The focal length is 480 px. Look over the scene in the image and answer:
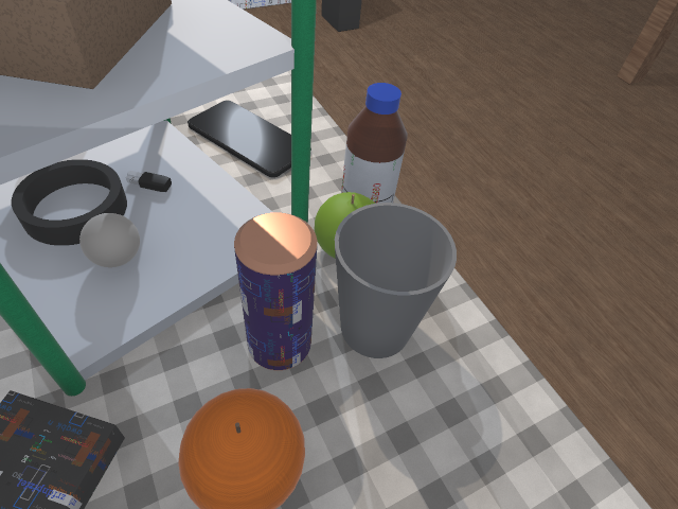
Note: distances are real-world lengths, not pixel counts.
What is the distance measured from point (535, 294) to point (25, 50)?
1215 mm

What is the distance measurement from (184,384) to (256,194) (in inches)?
8.83

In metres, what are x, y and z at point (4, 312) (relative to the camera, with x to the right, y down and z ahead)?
(-0.194, 0.033, 0.280)

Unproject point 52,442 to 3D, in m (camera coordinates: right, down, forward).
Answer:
(-0.189, 0.124, 0.319)

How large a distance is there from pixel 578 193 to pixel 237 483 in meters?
1.53

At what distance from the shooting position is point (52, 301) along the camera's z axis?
1.321 ft

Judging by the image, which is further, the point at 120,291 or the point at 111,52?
the point at 120,291

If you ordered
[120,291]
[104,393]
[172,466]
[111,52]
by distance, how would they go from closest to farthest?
[111,52], [172,466], [104,393], [120,291]

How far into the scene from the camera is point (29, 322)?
0.967 ft

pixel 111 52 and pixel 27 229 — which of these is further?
pixel 27 229

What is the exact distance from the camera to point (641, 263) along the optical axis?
134.7 cm

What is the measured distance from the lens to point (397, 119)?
0.43 meters

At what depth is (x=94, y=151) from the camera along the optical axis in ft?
1.74

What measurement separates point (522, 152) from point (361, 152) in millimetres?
1371

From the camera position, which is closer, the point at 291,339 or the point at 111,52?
the point at 111,52

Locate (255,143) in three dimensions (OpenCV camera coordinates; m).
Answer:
(-0.098, -0.131, 0.569)

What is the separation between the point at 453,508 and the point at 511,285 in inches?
39.37

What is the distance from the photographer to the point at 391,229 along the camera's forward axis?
0.39 m

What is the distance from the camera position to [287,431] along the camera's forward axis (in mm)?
298

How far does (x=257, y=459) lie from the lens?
0.28 metres

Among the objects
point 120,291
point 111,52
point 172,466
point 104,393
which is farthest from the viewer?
point 120,291

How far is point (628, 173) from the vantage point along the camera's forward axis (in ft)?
5.29

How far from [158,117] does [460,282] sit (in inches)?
12.16
